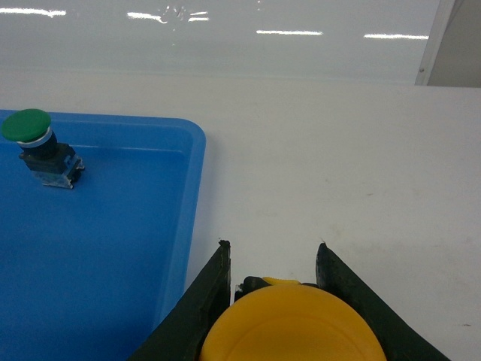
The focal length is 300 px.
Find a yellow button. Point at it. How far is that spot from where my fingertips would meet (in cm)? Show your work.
Where the fingertips would meet: at (273, 256), depth ~ 10.1 cm
Yellow button: at (281, 323), depth ~ 6.2 cm
Ahead = object depth - fingertip depth = 6.2 - 10.1 = -3.9 cm
Right of the fingertips ~ -0.2 cm
Down from the fingertips ~ 0.5 cm
Total distance = sqrt(ahead**2 + right**2 + down**2) = sqrt((-3.9)**2 + (-0.2)**2 + 0.5**2) = 3.9 cm
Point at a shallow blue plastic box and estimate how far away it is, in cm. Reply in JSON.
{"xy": [94, 253], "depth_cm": 26.6}
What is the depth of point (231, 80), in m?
0.439
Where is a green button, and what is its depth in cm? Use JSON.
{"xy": [25, 125], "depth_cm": 25.0}
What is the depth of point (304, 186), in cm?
32.4
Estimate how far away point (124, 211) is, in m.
0.292
